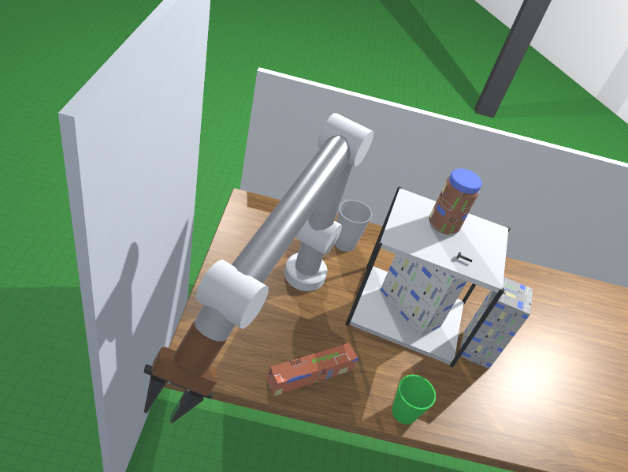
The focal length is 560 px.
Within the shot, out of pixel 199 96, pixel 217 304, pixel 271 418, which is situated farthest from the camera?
pixel 271 418

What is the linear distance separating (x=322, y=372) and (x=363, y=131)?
487 mm

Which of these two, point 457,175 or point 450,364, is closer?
point 457,175

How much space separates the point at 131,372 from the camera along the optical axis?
4.457 feet

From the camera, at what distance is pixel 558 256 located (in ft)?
5.88

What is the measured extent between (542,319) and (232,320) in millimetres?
913

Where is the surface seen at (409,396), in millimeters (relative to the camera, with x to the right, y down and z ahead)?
(196, 329, 1159)

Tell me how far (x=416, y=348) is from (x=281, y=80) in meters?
0.78

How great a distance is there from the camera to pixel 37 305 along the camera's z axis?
190.4 centimetres

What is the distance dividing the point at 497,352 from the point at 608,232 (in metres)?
0.72

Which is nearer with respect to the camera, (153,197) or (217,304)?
(217,304)

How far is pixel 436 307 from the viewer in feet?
3.99

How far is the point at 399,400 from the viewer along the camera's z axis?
1.09 metres

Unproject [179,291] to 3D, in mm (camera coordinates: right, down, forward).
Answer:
(-411, 169, 1720)

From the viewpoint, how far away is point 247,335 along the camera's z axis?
1.21 meters

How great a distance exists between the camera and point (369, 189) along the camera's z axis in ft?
5.64

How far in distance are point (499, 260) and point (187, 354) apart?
0.65 meters

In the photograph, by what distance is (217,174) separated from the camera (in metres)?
2.59

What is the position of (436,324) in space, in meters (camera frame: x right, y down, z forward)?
(0.280, 0.203, 1.292)

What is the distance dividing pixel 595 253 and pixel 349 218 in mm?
850

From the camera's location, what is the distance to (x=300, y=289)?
1.32 meters

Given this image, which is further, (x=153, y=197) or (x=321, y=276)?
(x=321, y=276)

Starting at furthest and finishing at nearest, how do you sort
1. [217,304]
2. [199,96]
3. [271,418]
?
[271,418] → [199,96] → [217,304]
